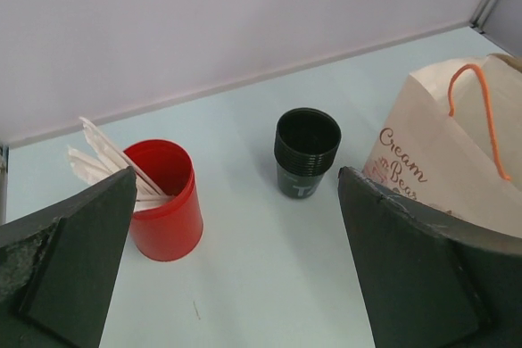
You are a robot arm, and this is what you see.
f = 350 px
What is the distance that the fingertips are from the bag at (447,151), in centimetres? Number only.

26.6

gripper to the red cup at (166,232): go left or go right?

left

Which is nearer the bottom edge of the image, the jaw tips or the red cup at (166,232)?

the red cup at (166,232)

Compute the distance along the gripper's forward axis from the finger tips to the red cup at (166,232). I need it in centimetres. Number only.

10.4

